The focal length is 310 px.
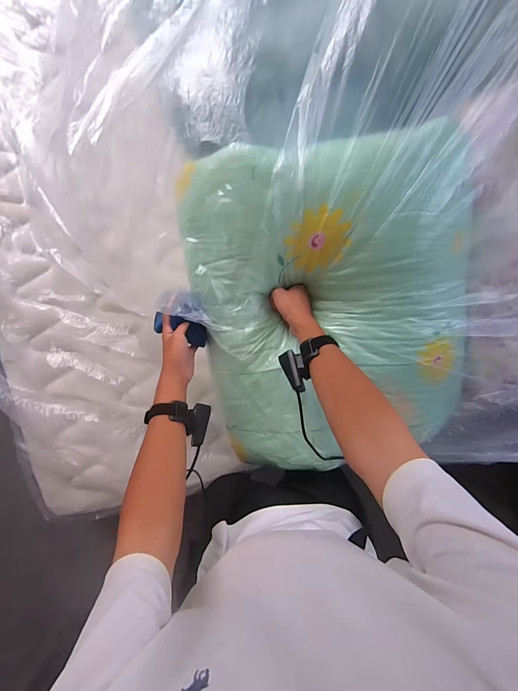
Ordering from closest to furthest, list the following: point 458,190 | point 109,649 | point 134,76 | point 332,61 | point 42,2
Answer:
point 109,649, point 332,61, point 458,190, point 134,76, point 42,2

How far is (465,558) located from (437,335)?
1.560 ft

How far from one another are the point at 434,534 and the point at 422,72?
62.1 centimetres

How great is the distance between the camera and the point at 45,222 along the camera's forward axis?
0.81 metres

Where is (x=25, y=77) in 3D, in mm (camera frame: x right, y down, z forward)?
(-618, -708, 815)

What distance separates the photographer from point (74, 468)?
0.89m

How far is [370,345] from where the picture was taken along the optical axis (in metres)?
0.60

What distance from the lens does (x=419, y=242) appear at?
0.54 meters

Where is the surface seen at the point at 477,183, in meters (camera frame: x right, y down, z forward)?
(0.396, -0.294, 0.560)

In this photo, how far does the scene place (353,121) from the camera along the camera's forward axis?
19.23 inches

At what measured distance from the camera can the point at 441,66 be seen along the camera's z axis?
48.0cm

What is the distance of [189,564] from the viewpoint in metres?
0.61

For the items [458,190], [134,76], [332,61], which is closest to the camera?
[332,61]

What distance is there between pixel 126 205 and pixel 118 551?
0.57 m

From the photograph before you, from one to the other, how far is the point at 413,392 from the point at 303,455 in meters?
0.26

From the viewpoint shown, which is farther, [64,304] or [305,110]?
[64,304]

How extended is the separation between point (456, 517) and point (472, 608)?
6.4 cm

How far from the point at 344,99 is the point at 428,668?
2.143 ft

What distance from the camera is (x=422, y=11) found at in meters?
0.45

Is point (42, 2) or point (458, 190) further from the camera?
point (42, 2)

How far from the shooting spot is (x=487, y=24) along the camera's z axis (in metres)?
0.49

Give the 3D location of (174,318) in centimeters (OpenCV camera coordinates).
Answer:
(-16.6, -5.2, 60.4)
